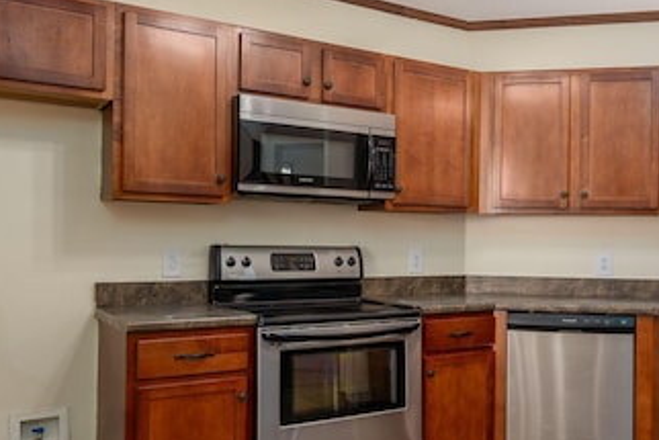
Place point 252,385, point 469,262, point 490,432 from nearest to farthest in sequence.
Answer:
point 252,385 → point 490,432 → point 469,262

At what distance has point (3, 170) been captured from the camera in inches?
121

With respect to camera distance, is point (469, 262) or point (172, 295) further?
point (469, 262)

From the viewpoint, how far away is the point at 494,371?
11.1 feet

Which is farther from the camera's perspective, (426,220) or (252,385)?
(426,220)

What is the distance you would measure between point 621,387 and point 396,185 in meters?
1.43

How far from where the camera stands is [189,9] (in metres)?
3.38

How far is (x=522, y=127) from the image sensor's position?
3718 millimetres

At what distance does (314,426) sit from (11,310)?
1.27 metres

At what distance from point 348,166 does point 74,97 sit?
1.14 m

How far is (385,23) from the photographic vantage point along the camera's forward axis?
3.86 meters

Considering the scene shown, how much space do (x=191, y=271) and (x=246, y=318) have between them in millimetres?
628

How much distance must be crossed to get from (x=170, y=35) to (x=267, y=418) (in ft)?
5.18

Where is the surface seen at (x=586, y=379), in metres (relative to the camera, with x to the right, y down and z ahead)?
(1.20, 0.75, 3.21)

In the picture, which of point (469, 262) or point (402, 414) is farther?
point (469, 262)

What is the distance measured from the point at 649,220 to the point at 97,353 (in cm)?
277

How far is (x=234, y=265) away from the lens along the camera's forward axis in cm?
336

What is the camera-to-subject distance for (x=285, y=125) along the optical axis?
3218 mm

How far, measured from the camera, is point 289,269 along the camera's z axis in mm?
3478

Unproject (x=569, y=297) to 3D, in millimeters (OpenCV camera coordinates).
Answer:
(1302, 420, 3750)

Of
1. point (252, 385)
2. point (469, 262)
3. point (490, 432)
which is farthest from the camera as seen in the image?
point (469, 262)

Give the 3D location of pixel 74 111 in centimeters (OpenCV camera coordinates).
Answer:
(-102, -44, 320)

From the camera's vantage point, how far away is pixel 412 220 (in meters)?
3.90
